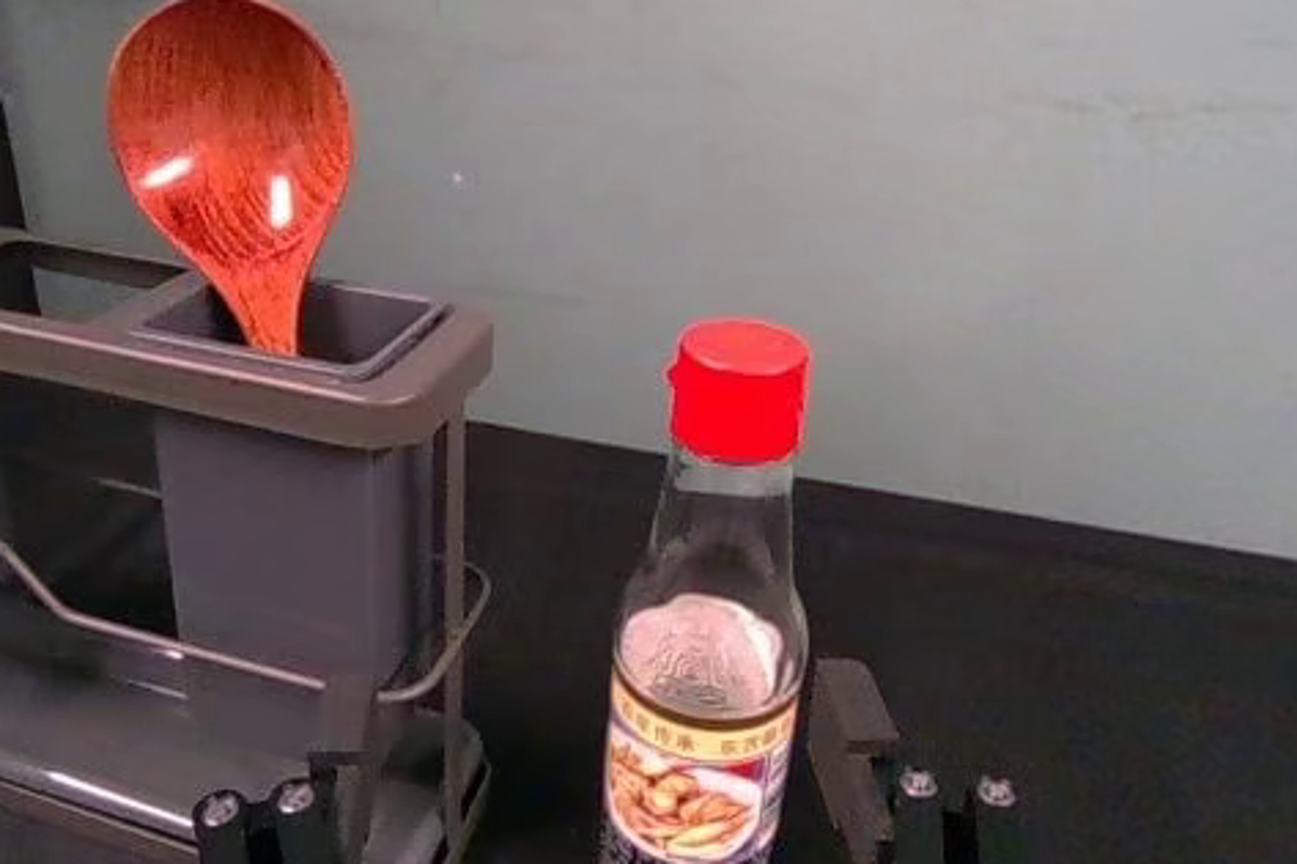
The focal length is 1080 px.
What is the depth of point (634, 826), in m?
0.267
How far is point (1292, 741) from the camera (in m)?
0.363
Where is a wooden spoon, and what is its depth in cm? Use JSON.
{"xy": [228, 149], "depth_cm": 27.9}
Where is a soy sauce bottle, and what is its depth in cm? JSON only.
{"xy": [703, 698], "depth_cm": 24.4}
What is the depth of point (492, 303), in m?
0.871
